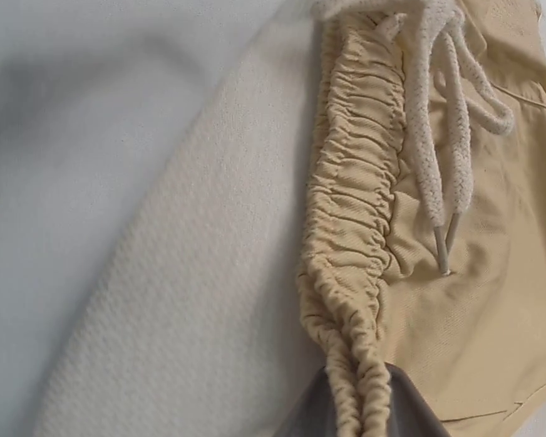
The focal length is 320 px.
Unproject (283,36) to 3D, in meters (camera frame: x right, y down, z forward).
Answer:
(0.001, -0.058, 0.096)

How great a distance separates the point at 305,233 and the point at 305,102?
41 mm

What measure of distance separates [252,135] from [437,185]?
0.06 meters

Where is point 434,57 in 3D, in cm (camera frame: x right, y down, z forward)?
(5.4, -5.7, 9.5)

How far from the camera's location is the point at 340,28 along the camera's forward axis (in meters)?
0.10

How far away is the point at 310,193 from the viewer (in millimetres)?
91

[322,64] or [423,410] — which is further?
[322,64]

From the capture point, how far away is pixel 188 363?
0.243 feet

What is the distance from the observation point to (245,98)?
8.7cm

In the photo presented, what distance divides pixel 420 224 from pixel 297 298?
0.05m

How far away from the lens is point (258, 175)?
0.290ft

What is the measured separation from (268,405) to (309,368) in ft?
0.05

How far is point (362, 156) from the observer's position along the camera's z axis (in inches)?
3.64

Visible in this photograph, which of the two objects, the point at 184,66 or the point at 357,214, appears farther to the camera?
the point at 357,214

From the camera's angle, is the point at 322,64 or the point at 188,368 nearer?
the point at 188,368

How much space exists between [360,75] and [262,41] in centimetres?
3.2

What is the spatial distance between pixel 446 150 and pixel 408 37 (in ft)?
0.14

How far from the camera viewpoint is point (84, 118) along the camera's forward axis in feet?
0.16

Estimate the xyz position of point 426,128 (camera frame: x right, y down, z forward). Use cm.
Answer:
(4.8, -2.9, 9.2)

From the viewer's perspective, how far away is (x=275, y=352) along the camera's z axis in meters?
0.09

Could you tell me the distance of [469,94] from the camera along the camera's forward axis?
0.364 feet
